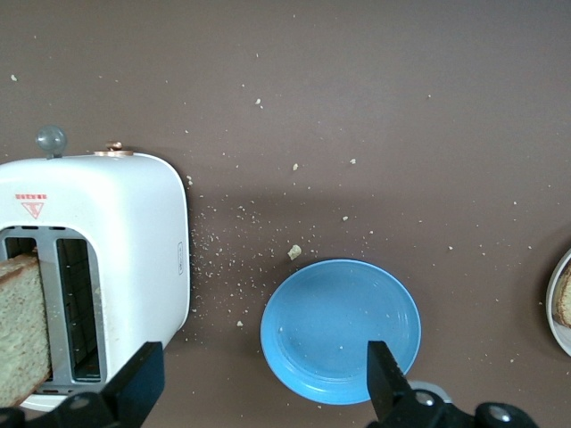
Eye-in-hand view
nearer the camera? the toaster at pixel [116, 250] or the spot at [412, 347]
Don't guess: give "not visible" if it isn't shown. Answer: the toaster at pixel [116, 250]
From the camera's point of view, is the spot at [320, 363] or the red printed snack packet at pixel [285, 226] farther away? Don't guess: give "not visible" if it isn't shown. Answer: not visible
